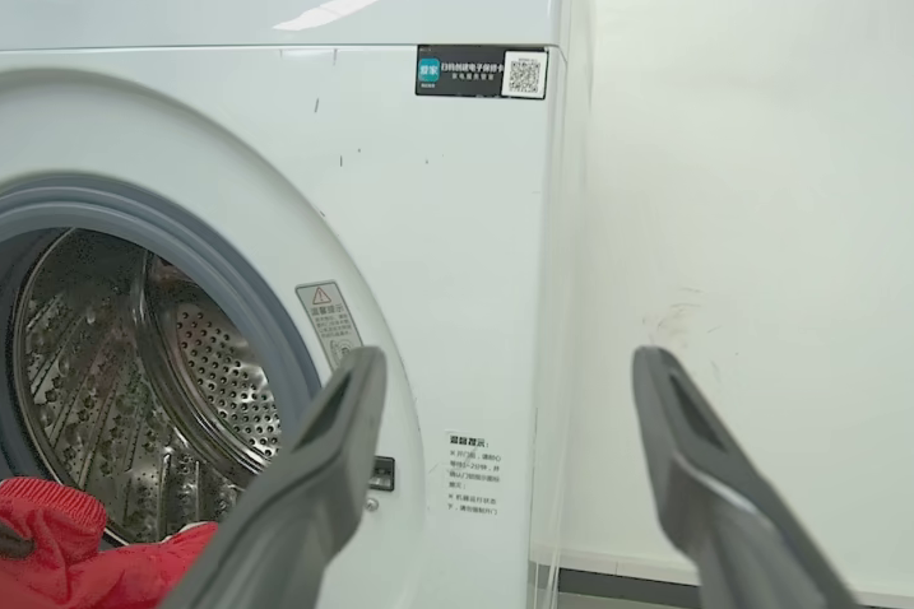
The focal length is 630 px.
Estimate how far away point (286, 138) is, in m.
0.34
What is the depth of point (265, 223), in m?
0.37
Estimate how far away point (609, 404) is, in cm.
99.2
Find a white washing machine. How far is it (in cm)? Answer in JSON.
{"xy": [212, 92], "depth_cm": 34.2}
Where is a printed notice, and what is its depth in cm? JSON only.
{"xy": [472, 459], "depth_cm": 35.9}
